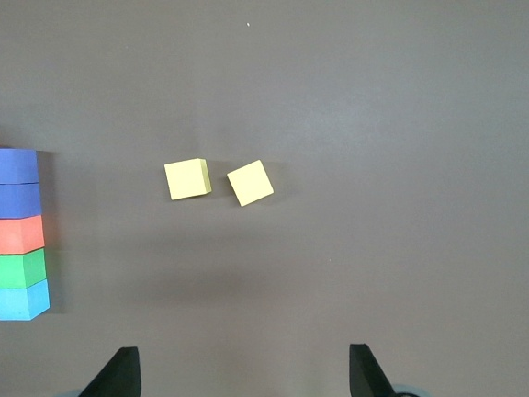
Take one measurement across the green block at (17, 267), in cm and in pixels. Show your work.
Physical size: about 6.0 cm
Opposite edges: (16, 255), (21, 287)
Size in pixels = sqrt((21 - 16)^2 + (287 - 255)^2) = 32 px
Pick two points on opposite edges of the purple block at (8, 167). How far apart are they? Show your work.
Physical size: about 5.8 cm
Opposite edges: (8, 149), (8, 183)
Size in pixels = 183 - 149 = 34 px
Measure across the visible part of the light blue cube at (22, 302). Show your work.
Physical size: about 5.8 cm
Opposite edges: (20, 289), (26, 319)
Size in pixels = sqrt((26 - 20)^2 + (319 - 289)^2) = 31 px
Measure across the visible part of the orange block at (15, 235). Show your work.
Physical size: about 6.1 cm
Opposite edges: (14, 220), (17, 254)
Size in pixels = sqrt((17 - 14)^2 + (254 - 220)^2) = 34 px
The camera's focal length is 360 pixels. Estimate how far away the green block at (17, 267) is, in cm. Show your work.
Distance = focal length * physical size / size in pixels = 360 * 6.0 / 32 = 67.5 cm
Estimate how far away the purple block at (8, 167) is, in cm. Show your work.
Distance = focal length * physical size / size in pixels = 360 * 5.8 / 34 = 61.4 cm
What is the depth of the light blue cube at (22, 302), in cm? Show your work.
Distance = focal length * physical size / size in pixels = 360 * 5.8 / 31 = 67.4 cm
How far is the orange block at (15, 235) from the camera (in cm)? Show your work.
Distance = focal length * physical size / size in pixels = 360 * 6.1 / 34 = 64.6 cm
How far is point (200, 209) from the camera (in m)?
0.671
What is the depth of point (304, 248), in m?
0.680
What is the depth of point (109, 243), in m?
0.684
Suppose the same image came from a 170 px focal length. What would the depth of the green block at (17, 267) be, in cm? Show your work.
Distance = focal length * physical size / size in pixels = 170 * 6.0 / 32 = 31.9 cm
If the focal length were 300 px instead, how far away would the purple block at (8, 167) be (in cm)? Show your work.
Distance = focal length * physical size / size in pixels = 300 * 5.8 / 34 = 51.2 cm
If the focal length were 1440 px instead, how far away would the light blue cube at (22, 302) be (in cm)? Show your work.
Distance = focal length * physical size / size in pixels = 1440 * 5.8 / 31 = 269.4 cm
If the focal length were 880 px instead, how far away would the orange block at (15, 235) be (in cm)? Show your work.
Distance = focal length * physical size / size in pixels = 880 * 6.1 / 34 = 157.9 cm
